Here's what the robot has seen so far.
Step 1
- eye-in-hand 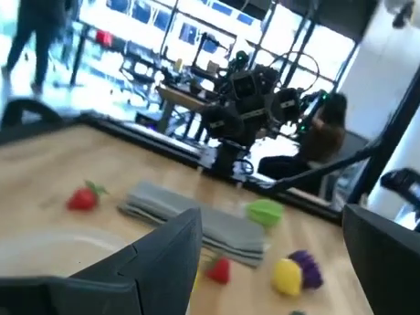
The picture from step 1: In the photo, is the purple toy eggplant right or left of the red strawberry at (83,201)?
right
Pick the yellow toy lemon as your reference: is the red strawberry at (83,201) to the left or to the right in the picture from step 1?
left
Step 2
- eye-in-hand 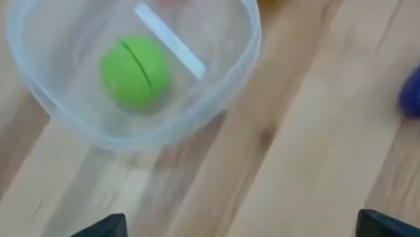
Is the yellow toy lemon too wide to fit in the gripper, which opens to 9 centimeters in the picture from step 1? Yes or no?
No.
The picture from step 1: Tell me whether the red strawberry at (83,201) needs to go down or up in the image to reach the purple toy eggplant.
down
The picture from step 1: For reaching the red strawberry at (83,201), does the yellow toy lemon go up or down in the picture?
up
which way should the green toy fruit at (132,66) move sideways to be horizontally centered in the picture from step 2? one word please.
right
